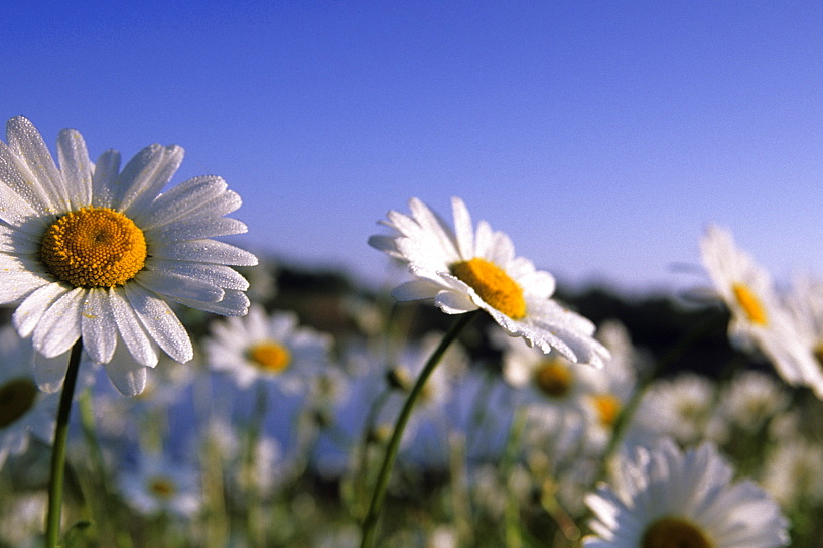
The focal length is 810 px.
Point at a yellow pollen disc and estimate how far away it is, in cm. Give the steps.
Pixel: (94, 248)
Edge pixels: (41, 247), (146, 248)
Apparent span = sqrt((146 - 41)^2 + (248 - 247)^2) = 105 px
Physical span ≈ 1.7 cm
Depth = focal length * physical span / apparent span = 810 * 1.7 / 105 = 13.1 cm
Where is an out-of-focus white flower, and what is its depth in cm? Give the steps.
Pixel: (484, 280)
Edge pixels: (387, 220), (608, 357)
Apparent span = sqrt((608 - 387)^2 + (357 - 220)^2) = 260 px
Physical span ≈ 4.7 cm
Depth = focal length * physical span / apparent span = 810 * 4.7 / 260 = 14.6 cm
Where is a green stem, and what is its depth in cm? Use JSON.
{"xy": [59, 464], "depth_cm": 11.4}
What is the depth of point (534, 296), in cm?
15.2
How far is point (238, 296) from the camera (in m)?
0.126
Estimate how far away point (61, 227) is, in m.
0.131
